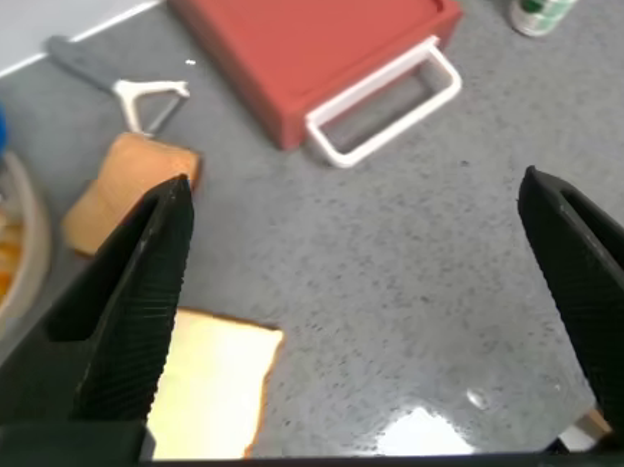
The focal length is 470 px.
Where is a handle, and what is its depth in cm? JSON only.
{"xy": [424, 52], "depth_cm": 43.6}
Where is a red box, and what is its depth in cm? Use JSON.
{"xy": [309, 19], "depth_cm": 41.0}
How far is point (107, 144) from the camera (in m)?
0.434
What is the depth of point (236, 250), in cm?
41.6
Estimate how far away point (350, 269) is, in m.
0.419
